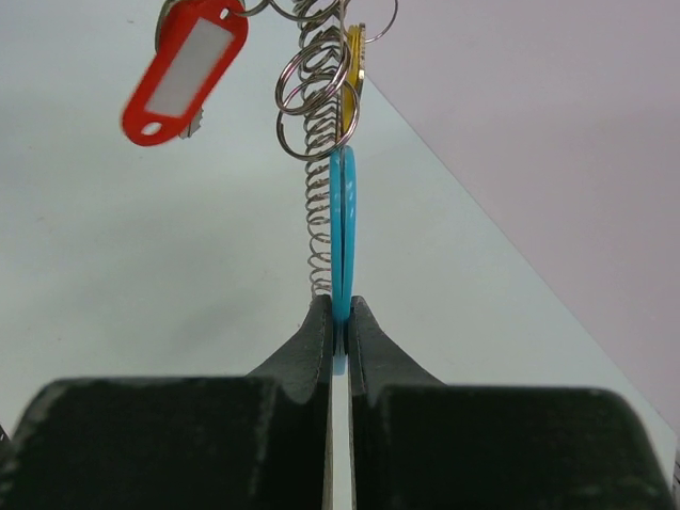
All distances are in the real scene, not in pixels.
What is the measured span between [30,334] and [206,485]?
38.8 cm

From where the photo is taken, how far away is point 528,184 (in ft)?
2.229

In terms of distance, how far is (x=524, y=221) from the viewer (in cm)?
70.8

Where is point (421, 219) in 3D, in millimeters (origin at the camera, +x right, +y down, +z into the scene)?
(125, -55, 644)

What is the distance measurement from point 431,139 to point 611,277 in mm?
378

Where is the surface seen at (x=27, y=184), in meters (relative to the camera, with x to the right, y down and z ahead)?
(-0.294, -0.067, 0.392)

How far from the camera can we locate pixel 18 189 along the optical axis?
0.387 meters

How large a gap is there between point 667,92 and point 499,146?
22.7cm

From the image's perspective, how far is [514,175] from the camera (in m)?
0.690

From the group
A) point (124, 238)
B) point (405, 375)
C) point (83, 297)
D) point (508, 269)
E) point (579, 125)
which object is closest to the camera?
point (405, 375)

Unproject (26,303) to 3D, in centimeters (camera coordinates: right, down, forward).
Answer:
(-25.8, 4.0, 34.2)

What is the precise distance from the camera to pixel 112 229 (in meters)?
0.408

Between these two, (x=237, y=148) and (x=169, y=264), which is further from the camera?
(x=237, y=148)

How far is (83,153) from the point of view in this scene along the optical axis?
0.436 m

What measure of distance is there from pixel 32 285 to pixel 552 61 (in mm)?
686

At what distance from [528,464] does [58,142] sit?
518mm

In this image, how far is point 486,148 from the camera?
0.702m

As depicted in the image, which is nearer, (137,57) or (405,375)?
(405,375)

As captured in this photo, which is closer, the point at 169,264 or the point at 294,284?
the point at 169,264

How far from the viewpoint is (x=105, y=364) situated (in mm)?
346

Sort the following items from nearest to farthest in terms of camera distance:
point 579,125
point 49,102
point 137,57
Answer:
1. point 49,102
2. point 137,57
3. point 579,125

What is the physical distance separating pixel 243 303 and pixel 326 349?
0.352 m

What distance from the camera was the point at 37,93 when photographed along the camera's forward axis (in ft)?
1.464
